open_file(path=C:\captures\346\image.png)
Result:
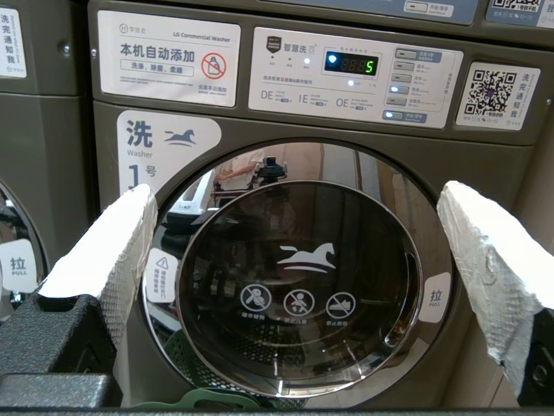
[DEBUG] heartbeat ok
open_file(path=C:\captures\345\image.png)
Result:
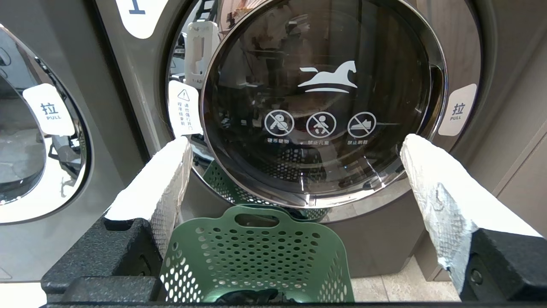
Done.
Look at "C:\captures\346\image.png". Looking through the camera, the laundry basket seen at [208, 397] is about 0.693 m away.
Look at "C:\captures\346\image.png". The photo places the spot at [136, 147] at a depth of 0.537 m.
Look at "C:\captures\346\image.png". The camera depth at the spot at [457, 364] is 0.770 m.
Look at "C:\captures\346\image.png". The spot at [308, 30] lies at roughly 0.482 m from the camera.
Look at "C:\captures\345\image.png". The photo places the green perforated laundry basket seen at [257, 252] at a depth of 0.698 m.
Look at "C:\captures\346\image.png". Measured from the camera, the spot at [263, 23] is 0.478 m away.
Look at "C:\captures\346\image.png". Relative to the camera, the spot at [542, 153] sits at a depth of 0.635 m.
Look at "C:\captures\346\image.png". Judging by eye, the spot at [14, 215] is 0.584 m from the camera.
